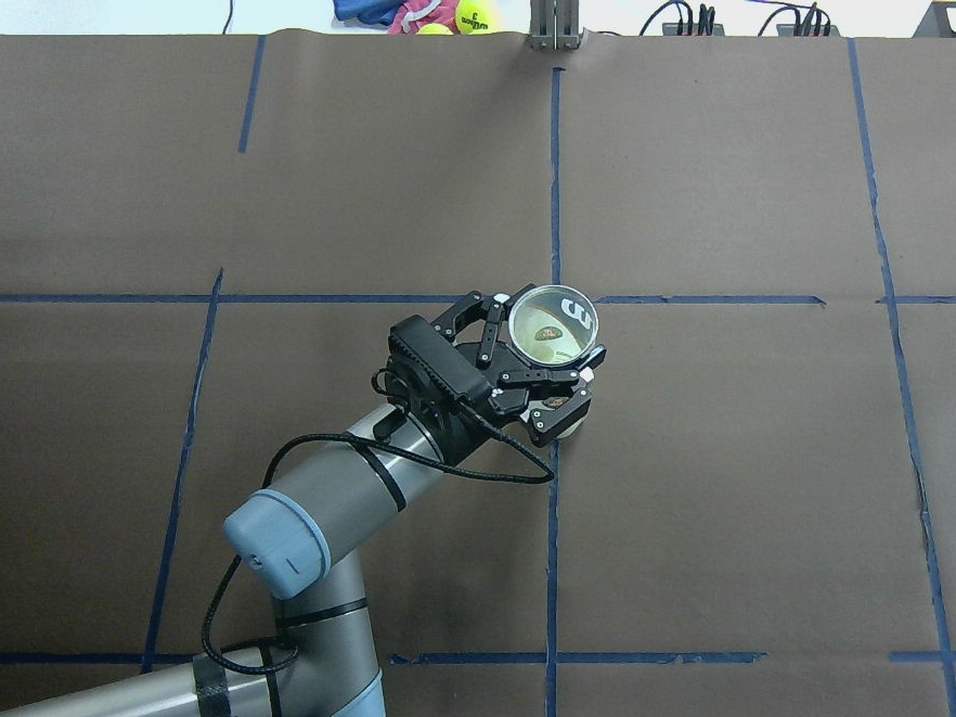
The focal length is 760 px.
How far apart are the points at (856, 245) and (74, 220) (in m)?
0.961
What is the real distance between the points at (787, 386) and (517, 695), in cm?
44.1
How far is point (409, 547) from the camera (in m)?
0.793
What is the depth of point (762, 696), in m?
0.743
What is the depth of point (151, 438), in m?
0.827
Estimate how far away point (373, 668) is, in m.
0.631
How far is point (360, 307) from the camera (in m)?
0.891
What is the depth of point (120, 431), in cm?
83.8
